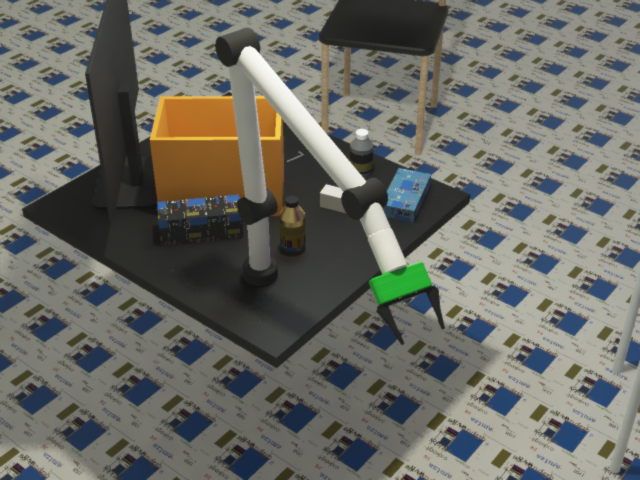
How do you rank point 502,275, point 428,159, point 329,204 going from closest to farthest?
point 329,204 < point 502,275 < point 428,159

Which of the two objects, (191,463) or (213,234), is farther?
(191,463)

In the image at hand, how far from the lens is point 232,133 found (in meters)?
2.44

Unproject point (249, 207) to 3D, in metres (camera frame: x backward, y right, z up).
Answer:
(-2.029, -0.148, 0.068)

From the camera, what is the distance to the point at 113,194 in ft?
7.18

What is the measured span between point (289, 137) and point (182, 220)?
529 mm

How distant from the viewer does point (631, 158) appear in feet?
12.47

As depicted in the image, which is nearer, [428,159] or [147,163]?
[147,163]

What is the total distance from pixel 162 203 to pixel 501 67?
2517 mm

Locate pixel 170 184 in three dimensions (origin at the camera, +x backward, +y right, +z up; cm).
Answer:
(-230.9, -35.6, 13.2)

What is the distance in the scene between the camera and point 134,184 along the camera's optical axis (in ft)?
8.03

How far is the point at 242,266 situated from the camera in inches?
87.28

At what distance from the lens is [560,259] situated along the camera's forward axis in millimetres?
3308

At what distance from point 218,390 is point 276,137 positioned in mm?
921

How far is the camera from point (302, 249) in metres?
2.25

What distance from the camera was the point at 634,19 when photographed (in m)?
4.78

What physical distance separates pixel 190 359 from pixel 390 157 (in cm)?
129.6
